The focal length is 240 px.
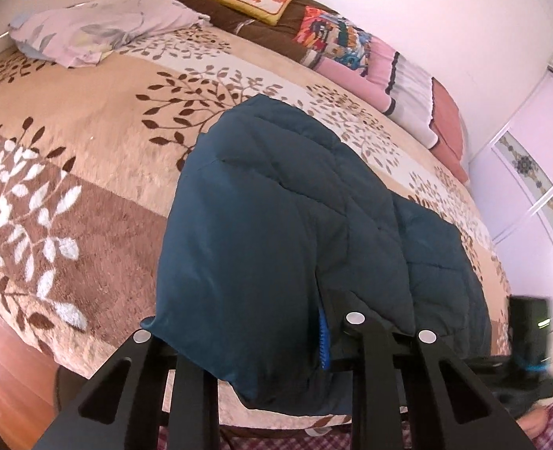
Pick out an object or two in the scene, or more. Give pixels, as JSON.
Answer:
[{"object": "wardrobe", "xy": [544, 199]}, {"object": "dark teal quilted jacket", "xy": [288, 214]}, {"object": "crumpled lilac cloth", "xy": [104, 27]}]

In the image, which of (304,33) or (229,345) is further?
(304,33)

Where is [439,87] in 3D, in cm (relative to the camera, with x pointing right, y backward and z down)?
(110.8, -116.5, -92.8)

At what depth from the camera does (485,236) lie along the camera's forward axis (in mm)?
797

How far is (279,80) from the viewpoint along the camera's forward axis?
1.880 feet

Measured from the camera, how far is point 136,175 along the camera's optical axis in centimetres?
22.5

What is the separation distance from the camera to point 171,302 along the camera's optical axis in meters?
0.074

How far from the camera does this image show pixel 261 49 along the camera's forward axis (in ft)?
2.334

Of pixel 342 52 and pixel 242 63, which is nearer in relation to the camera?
pixel 242 63

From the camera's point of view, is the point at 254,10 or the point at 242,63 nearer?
the point at 242,63

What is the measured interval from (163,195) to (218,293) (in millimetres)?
188

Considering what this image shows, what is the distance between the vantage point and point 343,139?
0.516m

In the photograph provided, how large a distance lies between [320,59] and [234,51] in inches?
15.68

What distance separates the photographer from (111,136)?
23.3cm

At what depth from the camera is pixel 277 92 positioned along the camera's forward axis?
0.511 m

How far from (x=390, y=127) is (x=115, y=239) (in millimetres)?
971

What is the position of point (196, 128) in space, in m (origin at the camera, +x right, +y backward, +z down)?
(-0.114, -0.310, -0.136)

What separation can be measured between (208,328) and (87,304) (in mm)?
158
